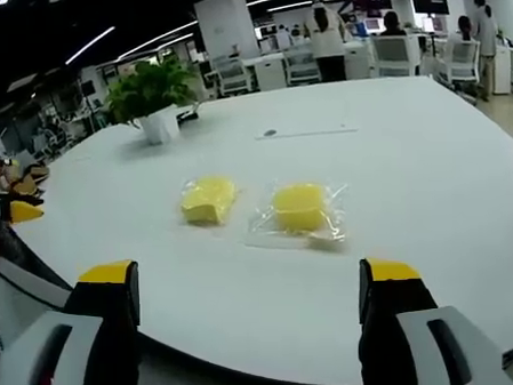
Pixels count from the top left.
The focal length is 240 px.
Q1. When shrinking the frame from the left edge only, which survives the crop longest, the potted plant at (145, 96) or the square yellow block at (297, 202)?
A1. the square yellow block

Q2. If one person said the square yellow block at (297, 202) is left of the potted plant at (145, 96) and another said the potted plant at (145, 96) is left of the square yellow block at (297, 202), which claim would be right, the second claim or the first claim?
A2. the second claim

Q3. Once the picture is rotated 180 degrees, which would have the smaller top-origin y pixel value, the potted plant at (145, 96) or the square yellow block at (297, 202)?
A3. the square yellow block

